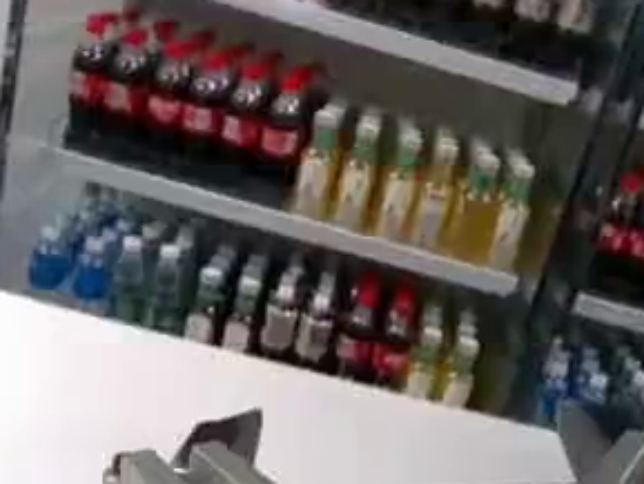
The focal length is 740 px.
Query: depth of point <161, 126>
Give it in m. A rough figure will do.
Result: 1.4
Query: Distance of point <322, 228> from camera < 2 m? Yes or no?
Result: Yes
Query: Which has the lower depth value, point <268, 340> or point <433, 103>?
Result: point <268, 340>
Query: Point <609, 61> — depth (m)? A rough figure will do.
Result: 1.1
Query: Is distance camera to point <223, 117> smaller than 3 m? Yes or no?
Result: Yes
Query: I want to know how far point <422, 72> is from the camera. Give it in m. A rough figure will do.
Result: 1.6
